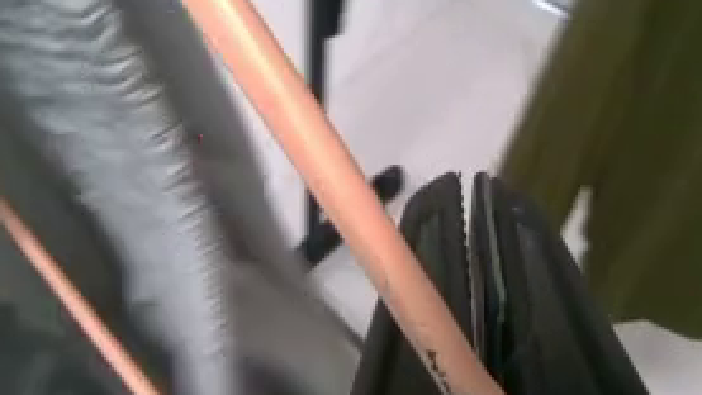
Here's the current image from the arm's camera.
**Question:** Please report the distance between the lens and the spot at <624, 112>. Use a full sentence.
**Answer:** In this image, the depth of the spot at <624, 112> is roughly 0.53 meters.

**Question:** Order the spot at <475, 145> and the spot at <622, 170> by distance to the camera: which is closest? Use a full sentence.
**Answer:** Out of the spot at <475, 145> and the spot at <622, 170>, closest to the camera is the spot at <622, 170>.

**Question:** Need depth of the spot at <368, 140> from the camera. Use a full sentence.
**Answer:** Measured from the camera, the spot at <368, 140> is 1.42 meters away.

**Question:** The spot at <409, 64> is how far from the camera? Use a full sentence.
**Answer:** Seen from the camera, the spot at <409, 64> lies at a depth of 1.53 meters.

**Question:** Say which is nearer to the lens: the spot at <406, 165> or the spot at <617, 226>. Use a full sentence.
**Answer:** Comparing the spot at <406, 165> with the spot at <617, 226>, the nearer to the camera is the spot at <617, 226>.

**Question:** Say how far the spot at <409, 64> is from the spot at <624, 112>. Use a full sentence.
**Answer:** The vector from the spot at <409, 64> to the spot at <624, 112> has a length of 1.01 meters.

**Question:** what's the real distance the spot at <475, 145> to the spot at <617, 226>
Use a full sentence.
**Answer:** The straight-line distance between the spot at <475, 145> and the spot at <617, 226> is 0.79 meters.

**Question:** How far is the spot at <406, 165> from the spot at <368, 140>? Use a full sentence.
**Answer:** The estimated distance from the spot at <368, 140> to the spot at <406, 165> is 0.08 meters.

